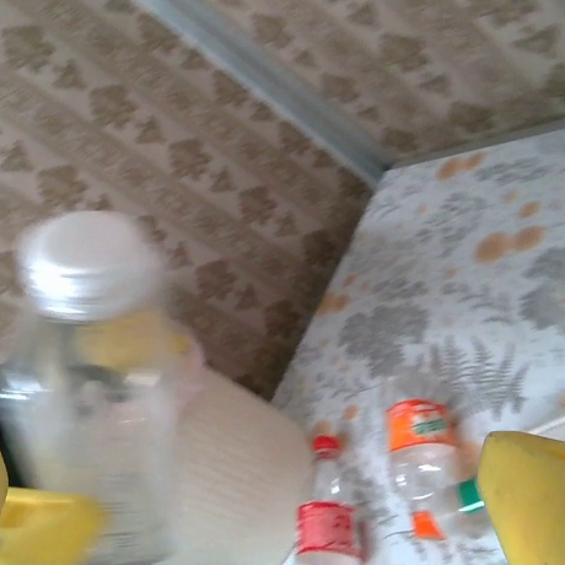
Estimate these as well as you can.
[request] To group a napkin with the orange-labelled bottle at (x=416, y=452), which side of the photo, left or right, should it be placed on?
[reply] right
[request] From the camera's view, can you rule out the orange-labelled bottle at (x=416, y=452) being to the left of the red-labelled bottle at (x=329, y=521)?
[reply] yes
